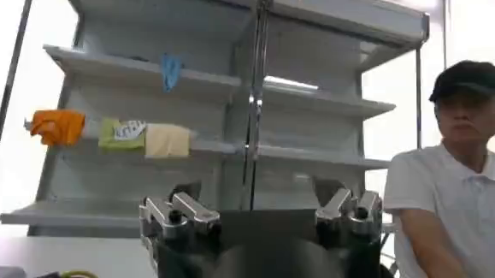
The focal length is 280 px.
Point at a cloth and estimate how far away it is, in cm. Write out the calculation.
Location: (57, 124)
Opposite edges: (57, 109), (57, 144)
Size in pixels = 144 - 109 = 35 px
Real size ~ 14.7 cm
Distance = focal length * real size / size in pixels = 280 * 14.7 / 35 = 117.6 cm
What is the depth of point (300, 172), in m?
1.83
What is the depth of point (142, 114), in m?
1.64
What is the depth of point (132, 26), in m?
1.70
